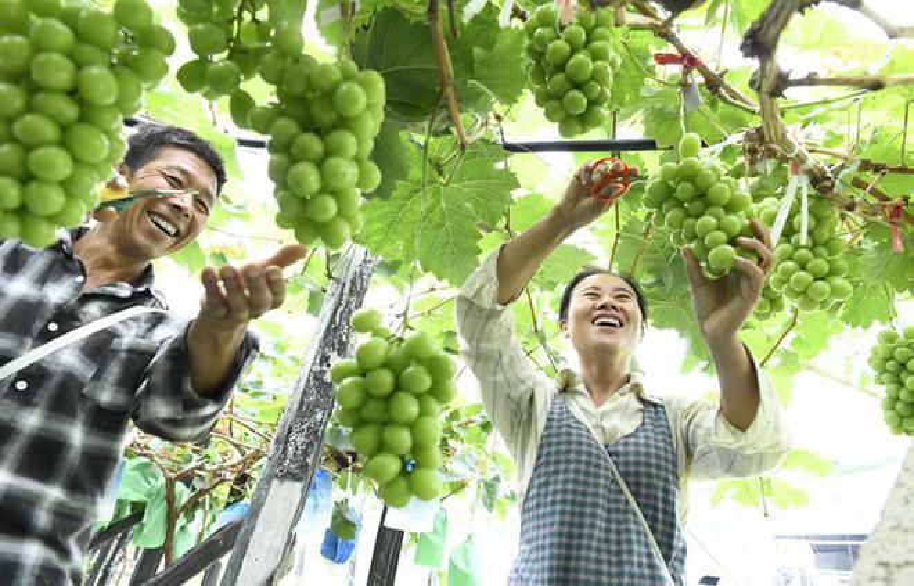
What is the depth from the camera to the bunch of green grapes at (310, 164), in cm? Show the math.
Edges: (305, 56), (306, 244)
Physical span across the view ≈ 15.8 cm
Span in pixels = √((306 − 305)² + (244 − 56)²) = 188 px
Focal length ≈ 700 px
Distance = focal length × physical span ÷ span in pixels = 700 × 15.8 ÷ 188 = 58.8 cm
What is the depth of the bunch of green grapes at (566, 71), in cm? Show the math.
Edges: (580, 6), (580, 135)
Physical span across the view ≈ 17.8 cm
Span in pixels = 135 − 6 = 129 px
Distance = focal length × physical span ÷ span in pixels = 700 × 17.8 ÷ 129 = 96.6 cm
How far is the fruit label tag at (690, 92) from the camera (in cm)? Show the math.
Edges: (688, 74), (694, 110)
Physical span across the view ≈ 6.1 cm
Span in pixels = √((694 − 688)² + (110 − 74)²) = 36 px
Distance = focal length × physical span ÷ span in pixels = 700 × 6.1 ÷ 36 = 118.6 cm
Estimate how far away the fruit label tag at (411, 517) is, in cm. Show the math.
Edges: (385, 512), (435, 517)
Physical span across the view ≈ 17.3 cm
Span in pixels = √((435 − 385)² + (517 − 512)²) = 50 px
Distance = focal length × physical span ÷ span in pixels = 700 × 17.3 ÷ 50 = 242.2 cm
